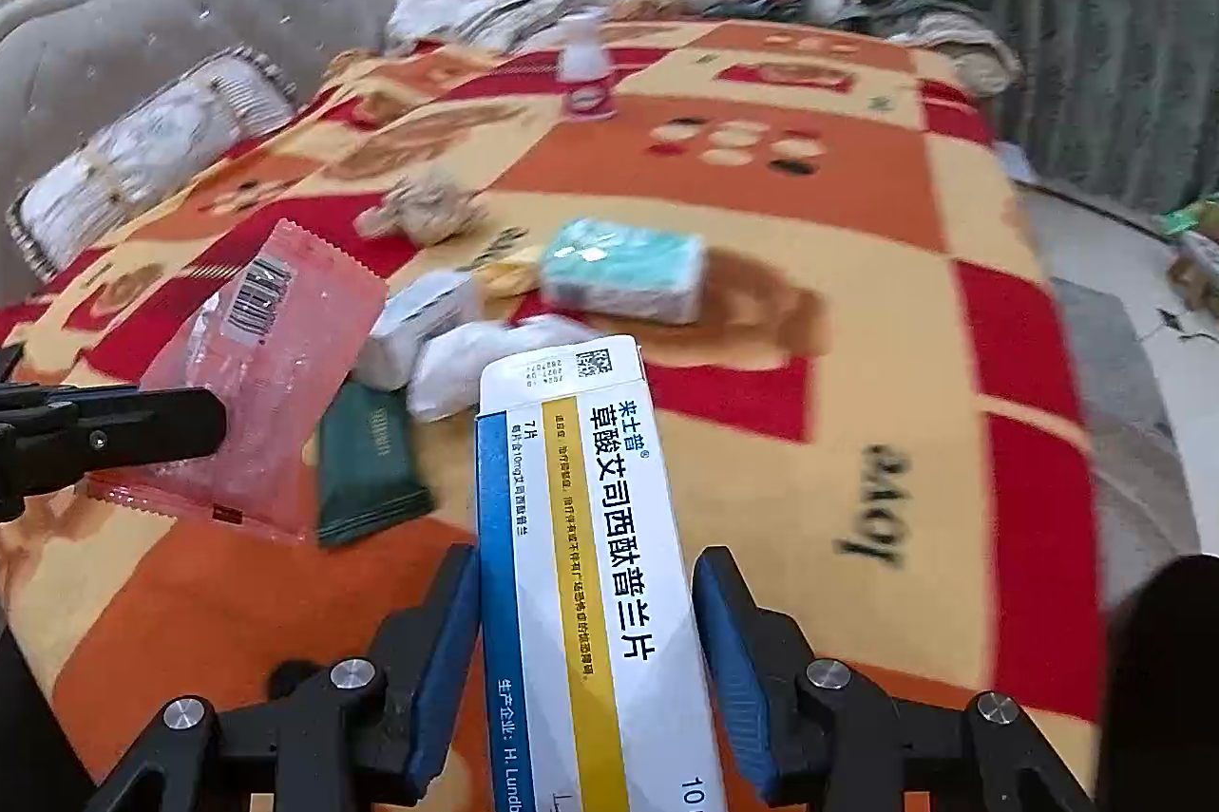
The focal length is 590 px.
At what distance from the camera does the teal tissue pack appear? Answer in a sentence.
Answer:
It's 27.1 cm away.
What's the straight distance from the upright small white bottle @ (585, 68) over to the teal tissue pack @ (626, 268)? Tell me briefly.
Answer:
Straight line: 32.2 cm.
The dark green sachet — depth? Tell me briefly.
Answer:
Close to 22.6 cm.
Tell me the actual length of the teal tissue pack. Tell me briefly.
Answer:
around 7.9 cm
